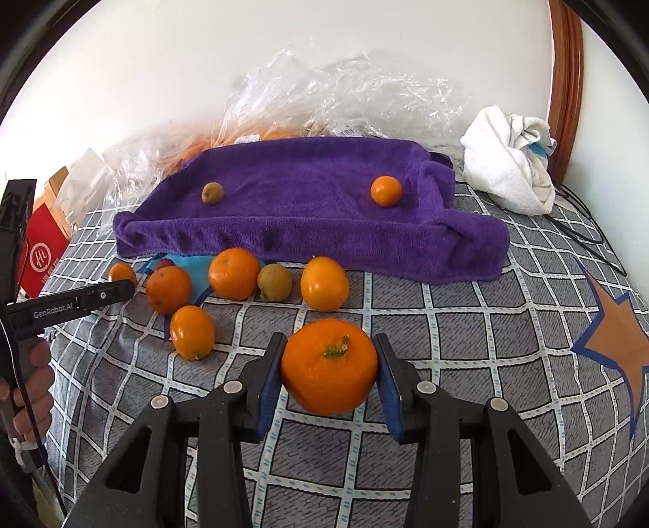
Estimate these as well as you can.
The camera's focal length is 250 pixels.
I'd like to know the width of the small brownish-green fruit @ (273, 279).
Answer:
around 0.024 m
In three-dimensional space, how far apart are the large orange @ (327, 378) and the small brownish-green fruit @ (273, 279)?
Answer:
around 0.094 m
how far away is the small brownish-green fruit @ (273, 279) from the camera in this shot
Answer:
around 0.165 m
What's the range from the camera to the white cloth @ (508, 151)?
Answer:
around 0.205 m
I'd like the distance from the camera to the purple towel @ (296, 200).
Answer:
around 0.253 m
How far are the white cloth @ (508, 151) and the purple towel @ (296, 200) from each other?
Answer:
around 0.252 m
